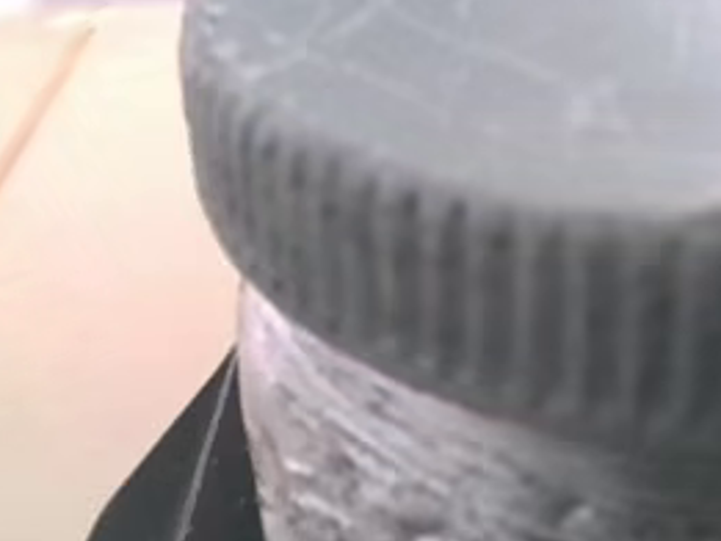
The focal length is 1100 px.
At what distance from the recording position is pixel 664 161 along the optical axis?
0.05 m

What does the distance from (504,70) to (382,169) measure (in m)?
0.01

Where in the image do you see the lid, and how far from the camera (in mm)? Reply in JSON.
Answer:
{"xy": [703, 150], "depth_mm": 48}

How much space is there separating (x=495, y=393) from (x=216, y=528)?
0.02 metres

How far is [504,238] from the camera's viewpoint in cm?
4.8

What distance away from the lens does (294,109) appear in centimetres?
5.4

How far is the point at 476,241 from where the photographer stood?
4.9 centimetres

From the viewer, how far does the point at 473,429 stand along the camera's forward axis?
5.5 centimetres

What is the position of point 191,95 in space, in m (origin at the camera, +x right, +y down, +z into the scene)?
(-0.009, -0.010, 0.060)

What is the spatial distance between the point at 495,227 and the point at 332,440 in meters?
0.02

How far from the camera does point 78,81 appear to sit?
604mm

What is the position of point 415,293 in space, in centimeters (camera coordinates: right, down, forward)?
(0.3, 0.1, 5.2)

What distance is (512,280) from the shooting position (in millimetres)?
49

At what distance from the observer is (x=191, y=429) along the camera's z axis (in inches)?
2.97
